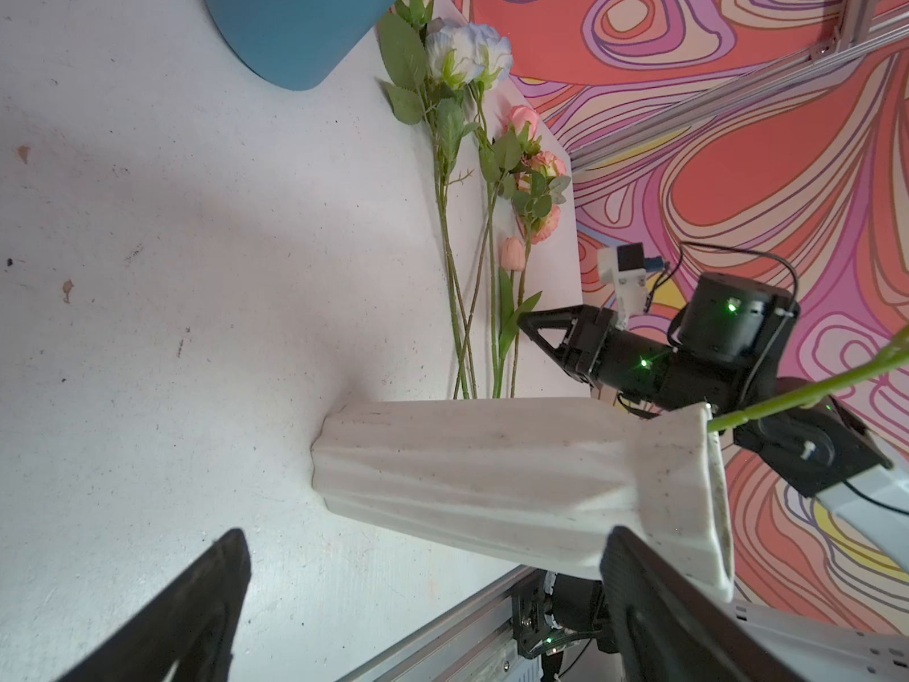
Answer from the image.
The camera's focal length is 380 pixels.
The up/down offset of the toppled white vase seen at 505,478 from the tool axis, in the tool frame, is 0.048 m down.
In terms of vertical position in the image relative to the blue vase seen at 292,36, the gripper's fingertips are further down.
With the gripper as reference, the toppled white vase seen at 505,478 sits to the right.
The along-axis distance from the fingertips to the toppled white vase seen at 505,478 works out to 0.068 m.
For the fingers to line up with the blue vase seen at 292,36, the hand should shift 0.088 m left.
